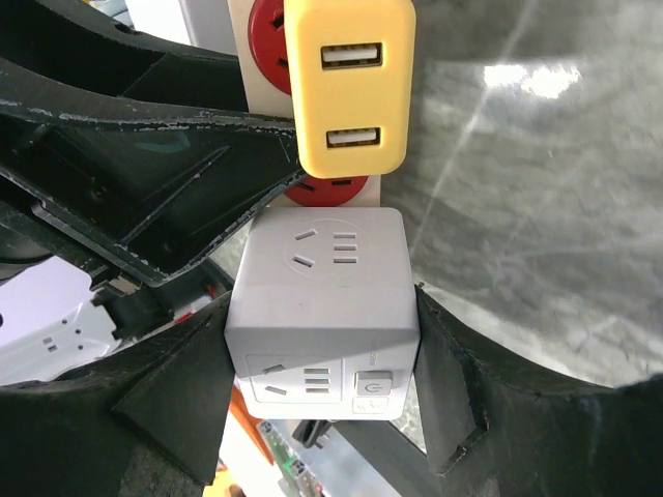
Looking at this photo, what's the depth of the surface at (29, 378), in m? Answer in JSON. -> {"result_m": 0.425}
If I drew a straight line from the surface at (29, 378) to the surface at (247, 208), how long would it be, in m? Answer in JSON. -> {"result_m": 0.432}
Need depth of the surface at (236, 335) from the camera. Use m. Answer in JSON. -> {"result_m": 0.121}
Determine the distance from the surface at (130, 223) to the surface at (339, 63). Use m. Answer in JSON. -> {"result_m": 0.091}
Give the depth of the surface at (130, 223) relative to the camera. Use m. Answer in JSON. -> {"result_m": 0.140}
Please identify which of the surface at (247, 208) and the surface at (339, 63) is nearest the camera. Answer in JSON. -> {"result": "surface at (339, 63)"}
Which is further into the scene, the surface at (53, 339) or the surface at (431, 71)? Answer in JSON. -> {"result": "surface at (53, 339)"}
